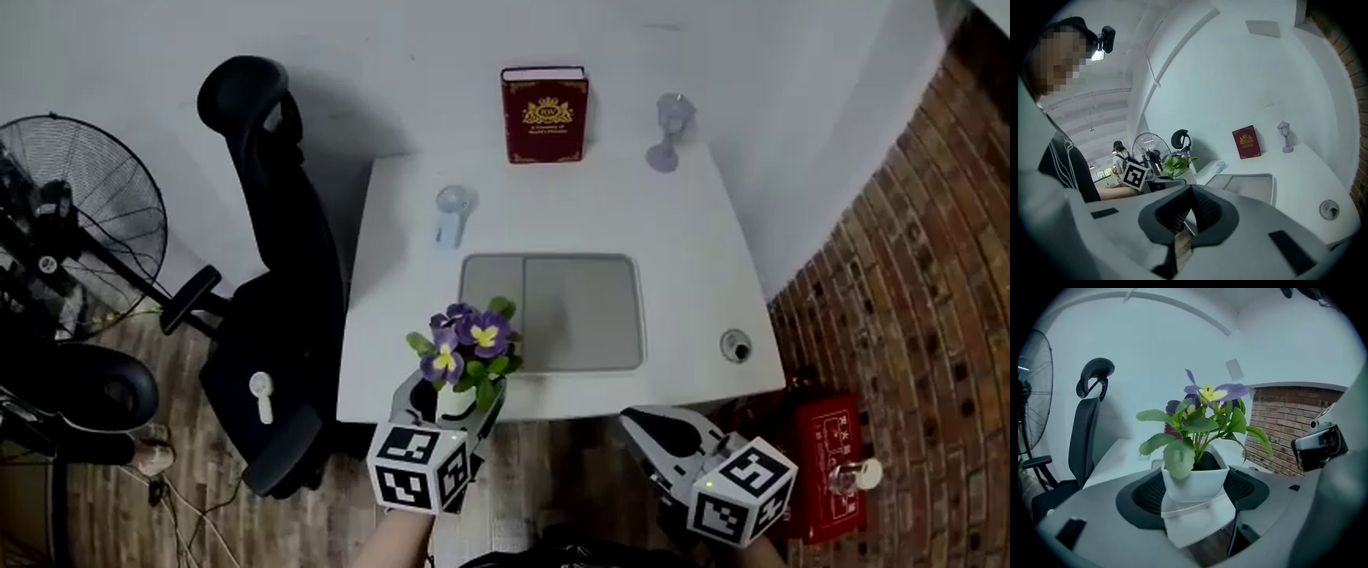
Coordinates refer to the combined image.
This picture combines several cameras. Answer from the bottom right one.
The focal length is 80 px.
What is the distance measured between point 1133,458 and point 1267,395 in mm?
1171

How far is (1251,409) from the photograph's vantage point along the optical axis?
31.81 inches

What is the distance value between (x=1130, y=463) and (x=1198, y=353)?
35.09 inches

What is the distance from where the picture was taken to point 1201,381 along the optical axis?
640 mm

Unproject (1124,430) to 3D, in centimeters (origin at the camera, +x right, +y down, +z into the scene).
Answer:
(-45.8, 1.9, 45.5)

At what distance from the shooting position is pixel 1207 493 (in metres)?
0.075

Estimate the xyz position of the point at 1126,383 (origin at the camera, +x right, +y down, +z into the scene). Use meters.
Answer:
(-0.422, -0.276, 0.402)

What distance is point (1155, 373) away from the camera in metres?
0.472

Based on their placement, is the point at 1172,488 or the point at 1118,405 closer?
the point at 1172,488

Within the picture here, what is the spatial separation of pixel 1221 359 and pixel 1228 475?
39.64 inches

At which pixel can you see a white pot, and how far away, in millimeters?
(1195, 482), 68 millimeters

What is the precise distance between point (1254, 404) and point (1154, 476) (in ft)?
3.442

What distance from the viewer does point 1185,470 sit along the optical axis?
0.061m

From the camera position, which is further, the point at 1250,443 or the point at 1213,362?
the point at 1250,443

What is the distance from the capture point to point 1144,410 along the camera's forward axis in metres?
0.497

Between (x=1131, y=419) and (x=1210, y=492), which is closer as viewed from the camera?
(x=1210, y=492)

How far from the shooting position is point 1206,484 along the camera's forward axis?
0.071 m

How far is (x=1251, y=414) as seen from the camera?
2.663 feet
